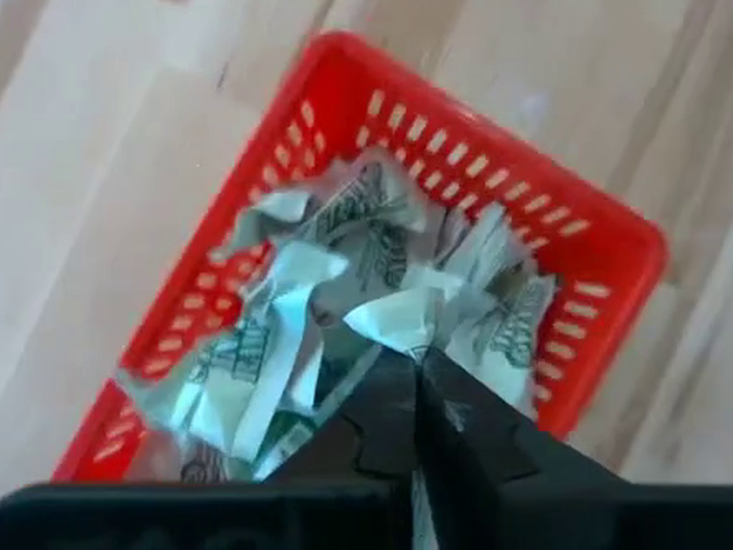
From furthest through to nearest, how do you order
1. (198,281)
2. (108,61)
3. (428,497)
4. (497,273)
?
(108,61), (497,273), (198,281), (428,497)

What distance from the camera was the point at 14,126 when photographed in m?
0.190

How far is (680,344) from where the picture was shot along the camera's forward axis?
20.8cm

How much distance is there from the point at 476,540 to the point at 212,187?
161mm

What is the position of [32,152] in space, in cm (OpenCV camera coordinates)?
(-11.9, -4.4, 19.1)

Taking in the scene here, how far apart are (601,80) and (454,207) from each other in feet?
0.272

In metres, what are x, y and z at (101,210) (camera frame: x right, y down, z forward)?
(-0.095, -0.023, 0.193)

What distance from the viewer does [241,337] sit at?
137mm

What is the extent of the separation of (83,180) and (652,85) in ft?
0.712

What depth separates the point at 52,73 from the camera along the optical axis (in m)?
0.191

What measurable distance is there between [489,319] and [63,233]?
0.152 m

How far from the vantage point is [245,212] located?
0.137 m

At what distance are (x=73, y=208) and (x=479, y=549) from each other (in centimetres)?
18.4

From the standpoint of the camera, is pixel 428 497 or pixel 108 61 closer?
pixel 428 497

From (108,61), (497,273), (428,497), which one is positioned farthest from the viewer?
(108,61)

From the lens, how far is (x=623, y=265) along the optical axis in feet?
0.508

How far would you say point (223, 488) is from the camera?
35 mm

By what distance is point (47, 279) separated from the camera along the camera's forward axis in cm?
19.2

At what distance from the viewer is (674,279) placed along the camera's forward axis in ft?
0.681

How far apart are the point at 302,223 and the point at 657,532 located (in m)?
0.123

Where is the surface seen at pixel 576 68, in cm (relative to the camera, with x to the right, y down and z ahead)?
(8.1, -7.9, 20.4)

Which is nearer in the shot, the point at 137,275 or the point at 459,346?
the point at 459,346
